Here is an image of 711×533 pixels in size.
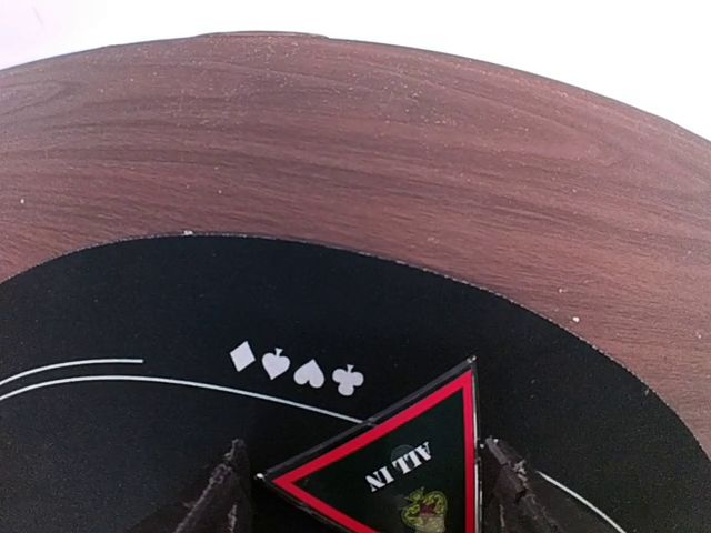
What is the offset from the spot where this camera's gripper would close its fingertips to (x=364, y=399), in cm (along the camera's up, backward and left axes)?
(1.5, -1.2, 0.1)

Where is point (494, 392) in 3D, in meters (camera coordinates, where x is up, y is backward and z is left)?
(-0.039, -0.105, -0.041)

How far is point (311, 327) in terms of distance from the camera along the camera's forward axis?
11.3 centimetres

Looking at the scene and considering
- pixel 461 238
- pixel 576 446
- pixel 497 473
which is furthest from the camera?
pixel 461 238

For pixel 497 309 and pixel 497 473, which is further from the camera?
pixel 497 309

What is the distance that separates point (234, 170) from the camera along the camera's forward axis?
0.466ft

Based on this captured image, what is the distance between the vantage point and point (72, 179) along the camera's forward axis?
0.141 metres

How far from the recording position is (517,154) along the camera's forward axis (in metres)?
0.150

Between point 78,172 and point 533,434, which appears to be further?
point 78,172

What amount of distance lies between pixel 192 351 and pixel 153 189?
7.3cm

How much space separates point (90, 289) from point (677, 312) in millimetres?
235

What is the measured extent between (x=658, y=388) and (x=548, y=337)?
0.056m

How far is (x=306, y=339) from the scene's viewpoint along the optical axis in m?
0.112

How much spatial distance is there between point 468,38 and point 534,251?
134 millimetres

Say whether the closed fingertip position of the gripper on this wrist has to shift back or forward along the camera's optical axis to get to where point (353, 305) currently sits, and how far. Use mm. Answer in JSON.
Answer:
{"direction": "forward", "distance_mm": 24}

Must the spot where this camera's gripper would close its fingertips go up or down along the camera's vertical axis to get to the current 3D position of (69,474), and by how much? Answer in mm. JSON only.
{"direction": "down", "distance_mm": 17}

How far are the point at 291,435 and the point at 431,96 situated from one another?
0.504 ft

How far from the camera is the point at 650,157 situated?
158 mm

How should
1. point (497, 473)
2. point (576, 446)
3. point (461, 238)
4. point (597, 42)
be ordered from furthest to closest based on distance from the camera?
point (597, 42), point (461, 238), point (576, 446), point (497, 473)

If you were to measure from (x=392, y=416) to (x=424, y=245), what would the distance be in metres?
0.062

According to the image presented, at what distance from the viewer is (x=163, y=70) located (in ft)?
0.574

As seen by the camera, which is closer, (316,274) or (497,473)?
(497,473)

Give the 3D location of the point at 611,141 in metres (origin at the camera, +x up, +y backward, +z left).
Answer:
(0.064, -0.160, -0.130)

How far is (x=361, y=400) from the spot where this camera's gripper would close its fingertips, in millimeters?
19

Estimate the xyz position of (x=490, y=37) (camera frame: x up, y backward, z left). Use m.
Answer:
(0.127, -0.178, -0.073)

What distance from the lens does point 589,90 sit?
178 mm

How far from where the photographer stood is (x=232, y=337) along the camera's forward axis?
11.1 cm
